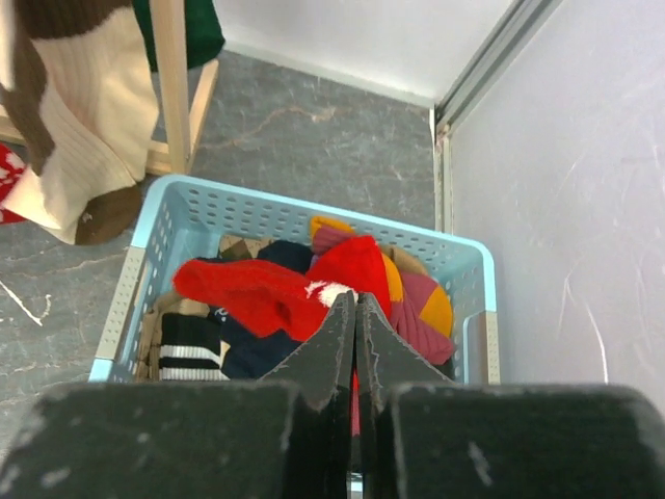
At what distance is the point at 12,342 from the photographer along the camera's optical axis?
0.359 metres

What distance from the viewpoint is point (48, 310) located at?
374 mm

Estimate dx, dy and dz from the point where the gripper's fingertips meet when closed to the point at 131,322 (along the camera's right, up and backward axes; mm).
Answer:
(-153, -36, -183)

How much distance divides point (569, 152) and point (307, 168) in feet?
0.847

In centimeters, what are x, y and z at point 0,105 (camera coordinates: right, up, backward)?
(-29.3, 12.8, -41.6)

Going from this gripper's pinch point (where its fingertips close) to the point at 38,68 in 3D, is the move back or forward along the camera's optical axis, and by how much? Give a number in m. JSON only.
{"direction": "forward", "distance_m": 0.093}

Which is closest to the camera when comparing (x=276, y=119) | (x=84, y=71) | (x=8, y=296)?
(x=84, y=71)

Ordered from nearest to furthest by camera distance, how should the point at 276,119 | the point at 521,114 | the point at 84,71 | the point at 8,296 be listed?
the point at 84,71
the point at 8,296
the point at 521,114
the point at 276,119

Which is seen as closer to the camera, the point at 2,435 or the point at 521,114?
the point at 2,435

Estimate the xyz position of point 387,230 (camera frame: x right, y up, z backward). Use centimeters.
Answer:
(4.8, 1.7, -39.2)

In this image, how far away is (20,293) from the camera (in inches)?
14.70

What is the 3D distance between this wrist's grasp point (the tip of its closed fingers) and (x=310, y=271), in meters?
0.233

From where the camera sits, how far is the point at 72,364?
36.4cm

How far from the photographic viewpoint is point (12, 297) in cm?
37.1

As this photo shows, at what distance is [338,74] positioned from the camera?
554mm

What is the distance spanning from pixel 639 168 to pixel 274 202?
0.885ft

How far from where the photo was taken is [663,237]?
26.8 centimetres

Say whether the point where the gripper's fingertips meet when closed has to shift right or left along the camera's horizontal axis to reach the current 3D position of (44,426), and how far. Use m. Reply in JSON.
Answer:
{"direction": "left", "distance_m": 0.029}

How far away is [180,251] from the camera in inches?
16.15

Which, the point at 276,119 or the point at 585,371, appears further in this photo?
the point at 276,119

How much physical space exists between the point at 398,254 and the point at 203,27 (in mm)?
241

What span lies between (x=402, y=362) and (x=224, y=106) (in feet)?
1.506

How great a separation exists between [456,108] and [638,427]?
1.931ft

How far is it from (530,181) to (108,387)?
0.433 m

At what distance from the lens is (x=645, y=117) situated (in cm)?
29.8

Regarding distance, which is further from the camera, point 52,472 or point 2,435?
point 2,435

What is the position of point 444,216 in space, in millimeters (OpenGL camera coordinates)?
(131, 38, -515)
